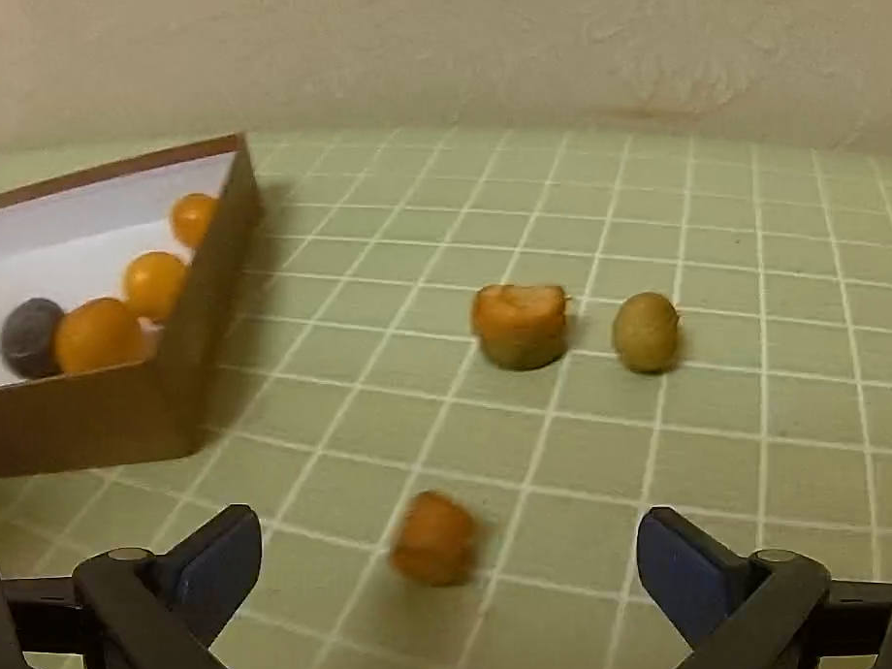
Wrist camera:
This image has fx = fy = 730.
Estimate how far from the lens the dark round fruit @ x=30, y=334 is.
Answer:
29 cm.
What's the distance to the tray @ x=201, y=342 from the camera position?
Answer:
28 cm.
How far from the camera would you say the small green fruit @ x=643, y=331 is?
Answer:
25 cm.
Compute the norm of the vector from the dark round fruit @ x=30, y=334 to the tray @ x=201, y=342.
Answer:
9 cm.
